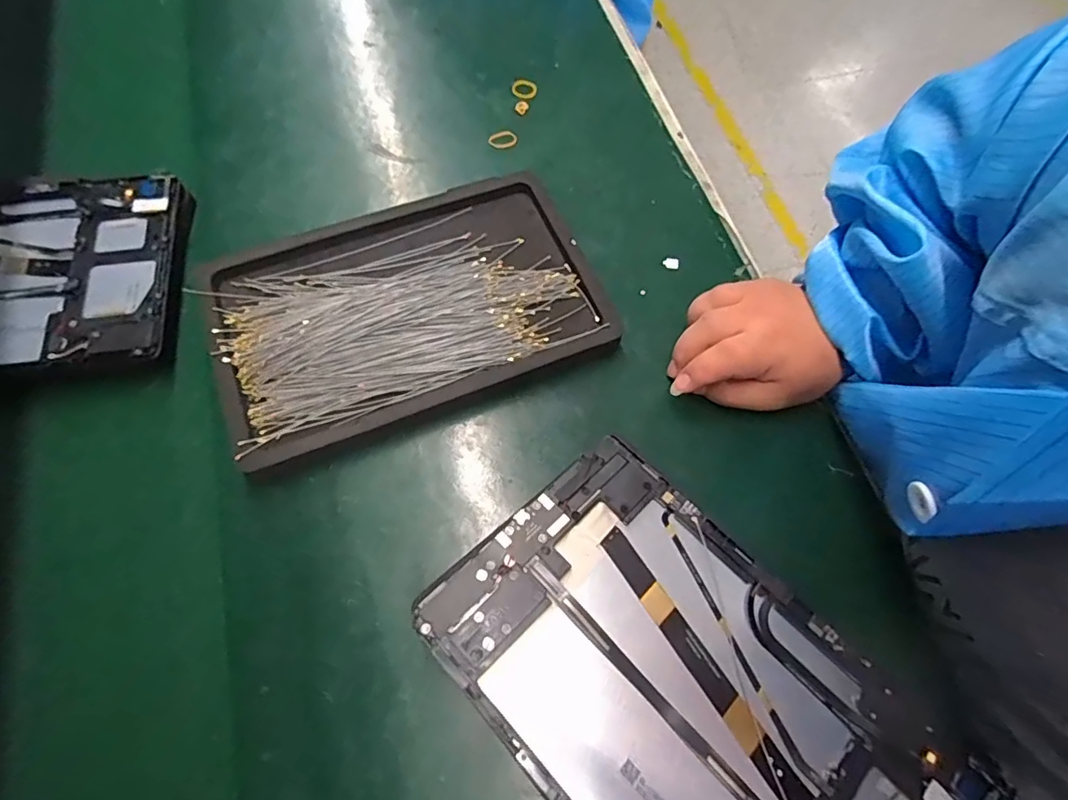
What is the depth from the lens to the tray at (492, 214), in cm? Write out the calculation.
Opposite edges: (214, 381), (580, 249)
True span parallel to the image plane ≈ 26.4 cm
Span in the image = √((580 - 214)² + (381 - 249)²) = 389 px
Focal length ≈ 540 px
Distance = focal length × true span / span in the image = 540 × 26.4 / 389 = 36.6 cm
